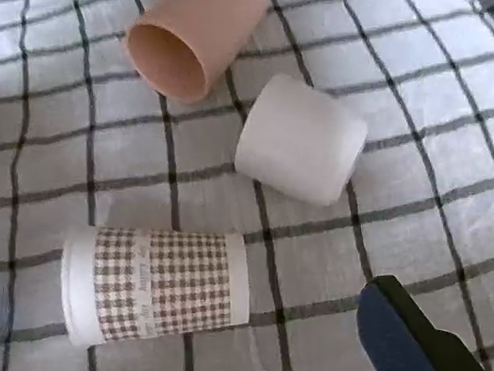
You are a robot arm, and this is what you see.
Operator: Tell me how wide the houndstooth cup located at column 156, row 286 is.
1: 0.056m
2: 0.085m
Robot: 1
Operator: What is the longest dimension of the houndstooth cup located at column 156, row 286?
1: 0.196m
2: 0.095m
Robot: 2
